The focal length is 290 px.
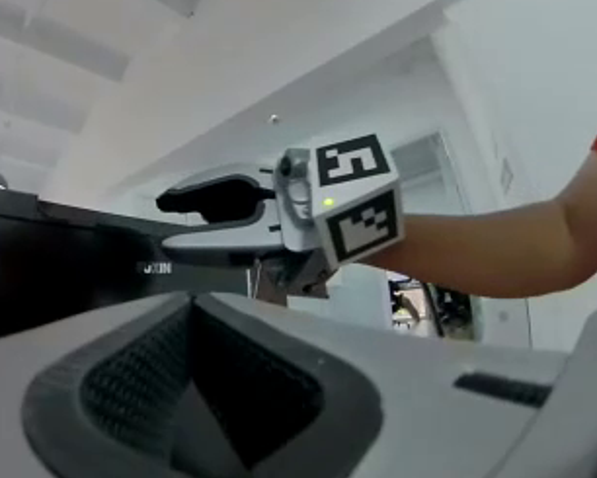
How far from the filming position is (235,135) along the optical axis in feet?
6.792

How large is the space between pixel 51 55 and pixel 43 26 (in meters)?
0.381

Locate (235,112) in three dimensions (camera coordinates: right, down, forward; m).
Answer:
(-0.386, -0.825, 1.786)

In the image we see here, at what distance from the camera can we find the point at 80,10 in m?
1.691

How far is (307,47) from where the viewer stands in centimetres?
148.8

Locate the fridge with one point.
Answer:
(59,274)

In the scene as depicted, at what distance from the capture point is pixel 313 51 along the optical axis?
1470mm

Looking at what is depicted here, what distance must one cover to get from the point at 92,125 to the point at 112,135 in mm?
812

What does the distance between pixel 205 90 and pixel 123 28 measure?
144.0 cm

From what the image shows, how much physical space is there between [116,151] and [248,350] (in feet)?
11.113

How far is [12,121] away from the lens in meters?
2.652

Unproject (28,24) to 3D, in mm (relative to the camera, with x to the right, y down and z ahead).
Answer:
(-2588, -2056, 1553)

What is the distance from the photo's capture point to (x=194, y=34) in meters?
2.035

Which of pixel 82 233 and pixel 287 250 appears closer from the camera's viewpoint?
pixel 287 250

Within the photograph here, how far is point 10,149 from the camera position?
3130 millimetres

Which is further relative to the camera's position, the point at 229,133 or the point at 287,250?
the point at 229,133

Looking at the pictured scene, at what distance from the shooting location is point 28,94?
2.366 metres
